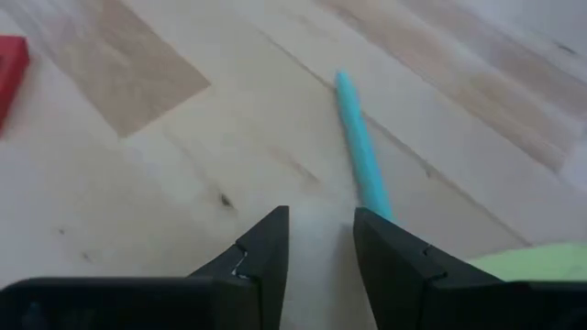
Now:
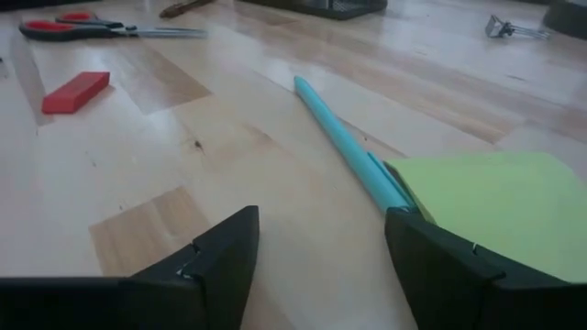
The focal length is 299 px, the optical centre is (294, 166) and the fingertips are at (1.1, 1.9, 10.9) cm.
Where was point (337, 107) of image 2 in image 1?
[385, 113]
